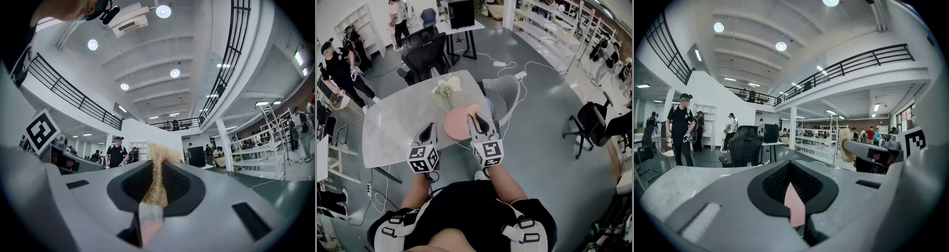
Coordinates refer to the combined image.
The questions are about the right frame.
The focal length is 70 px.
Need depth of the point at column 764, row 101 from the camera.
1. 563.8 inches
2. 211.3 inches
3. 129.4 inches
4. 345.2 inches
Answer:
2.
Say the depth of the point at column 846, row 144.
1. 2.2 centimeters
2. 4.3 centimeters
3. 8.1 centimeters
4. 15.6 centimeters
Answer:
4.
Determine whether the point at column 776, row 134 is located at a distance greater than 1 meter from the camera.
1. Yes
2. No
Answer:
1.
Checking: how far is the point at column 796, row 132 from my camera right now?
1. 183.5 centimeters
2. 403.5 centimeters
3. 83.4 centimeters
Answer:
2.
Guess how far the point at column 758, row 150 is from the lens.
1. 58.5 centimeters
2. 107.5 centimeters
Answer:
2.
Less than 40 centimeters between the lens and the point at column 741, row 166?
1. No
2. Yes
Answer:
1.
